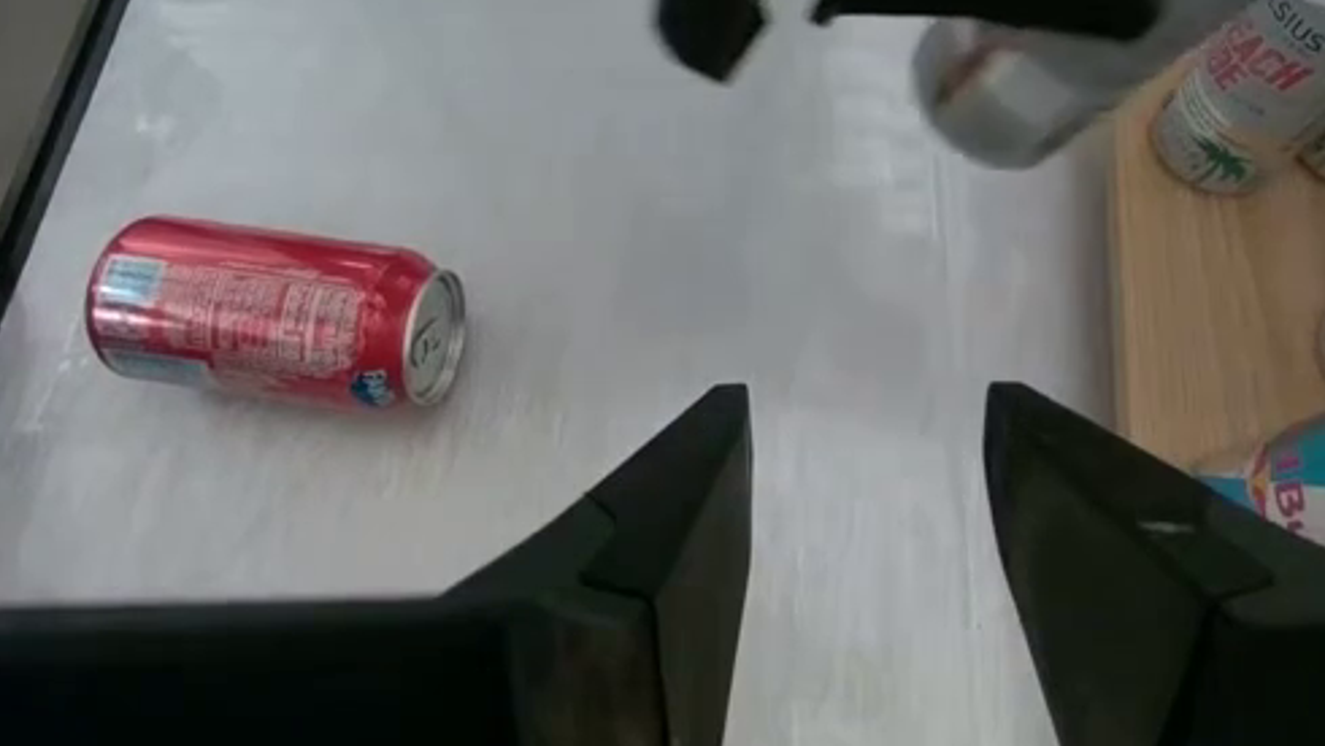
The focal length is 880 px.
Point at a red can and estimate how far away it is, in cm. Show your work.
Position in the image: (279, 314)
Edges: (265, 395), (287, 234)
Span in the image = √((287 − 265)² + (395 − 234)²) = 162 px
True span ≈ 6.0 cm
Depth = focal length × true span / span in the image = 880 × 6.0 / 162 = 32.6 cm
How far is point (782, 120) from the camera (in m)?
0.434
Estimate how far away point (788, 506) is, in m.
0.370
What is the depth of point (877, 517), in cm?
36.9
